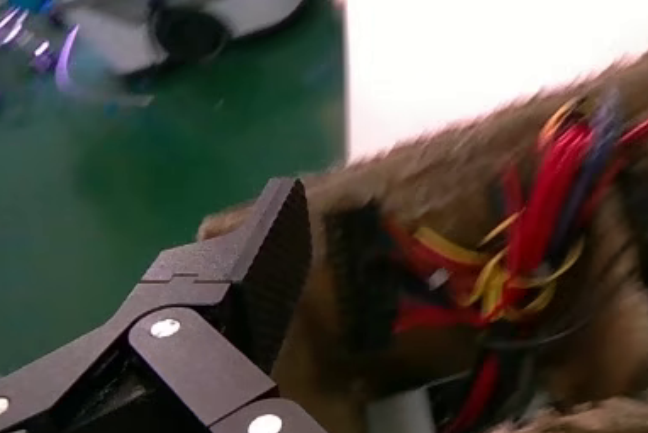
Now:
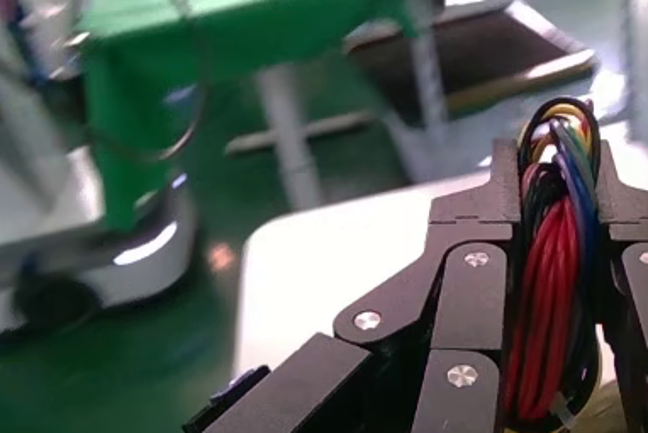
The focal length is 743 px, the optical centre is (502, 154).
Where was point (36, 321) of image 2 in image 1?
[176, 54]
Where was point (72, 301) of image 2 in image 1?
[204, 32]
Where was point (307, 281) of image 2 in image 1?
out of view
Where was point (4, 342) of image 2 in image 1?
[154, 74]
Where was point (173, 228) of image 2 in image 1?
out of view
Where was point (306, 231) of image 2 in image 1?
out of view
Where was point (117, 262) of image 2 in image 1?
out of view
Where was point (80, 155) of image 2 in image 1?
out of view
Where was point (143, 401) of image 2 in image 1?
[285, 122]
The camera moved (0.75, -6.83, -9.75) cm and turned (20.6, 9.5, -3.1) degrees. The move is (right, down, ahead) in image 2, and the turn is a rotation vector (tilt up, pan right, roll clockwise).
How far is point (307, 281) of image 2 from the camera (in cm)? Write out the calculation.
In image 1: out of view, so can't triangulate
Depth by eye ≈ 92.3 cm
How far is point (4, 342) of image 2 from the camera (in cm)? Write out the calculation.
In image 1: (154, 74)
Lens distortion: too large to triangulate
Depth by eye ≈ 191.8 cm
